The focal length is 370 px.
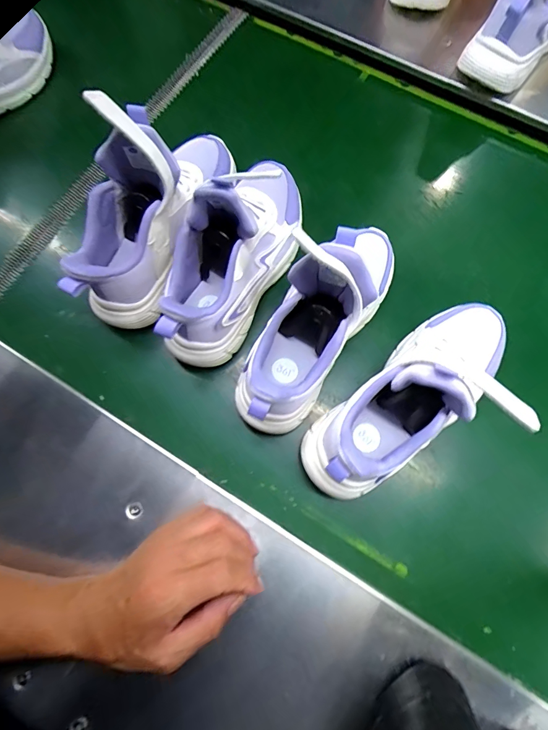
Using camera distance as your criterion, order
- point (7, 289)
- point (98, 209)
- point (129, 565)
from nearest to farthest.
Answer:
point (129, 565) → point (98, 209) → point (7, 289)

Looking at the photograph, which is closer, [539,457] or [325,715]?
[325,715]

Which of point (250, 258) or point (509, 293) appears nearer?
point (250, 258)

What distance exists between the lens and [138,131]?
11.31 inches

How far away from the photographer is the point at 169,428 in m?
0.409

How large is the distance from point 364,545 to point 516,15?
1.872ft

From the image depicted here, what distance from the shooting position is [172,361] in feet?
1.407

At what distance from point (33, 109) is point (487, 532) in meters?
0.820

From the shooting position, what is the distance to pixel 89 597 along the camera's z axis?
0.289 m

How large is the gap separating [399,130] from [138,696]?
683 mm

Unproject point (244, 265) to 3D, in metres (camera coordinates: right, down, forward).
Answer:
(-0.028, -0.094, 0.340)

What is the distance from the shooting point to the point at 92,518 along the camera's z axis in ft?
1.121

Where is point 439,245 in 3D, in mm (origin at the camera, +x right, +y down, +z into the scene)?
(199, -145, 433)

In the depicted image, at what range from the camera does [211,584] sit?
266 millimetres

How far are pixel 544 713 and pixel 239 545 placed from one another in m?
0.284

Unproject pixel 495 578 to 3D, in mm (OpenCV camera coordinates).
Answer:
(278, 268, 460)

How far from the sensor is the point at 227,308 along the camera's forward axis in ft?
1.114

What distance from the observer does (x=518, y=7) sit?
0.365 m

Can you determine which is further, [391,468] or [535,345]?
[535,345]

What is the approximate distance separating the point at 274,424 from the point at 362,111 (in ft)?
1.489

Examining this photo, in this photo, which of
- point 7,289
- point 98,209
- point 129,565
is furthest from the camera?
point 7,289

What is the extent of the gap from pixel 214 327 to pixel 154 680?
0.308 meters

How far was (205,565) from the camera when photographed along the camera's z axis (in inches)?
10.81
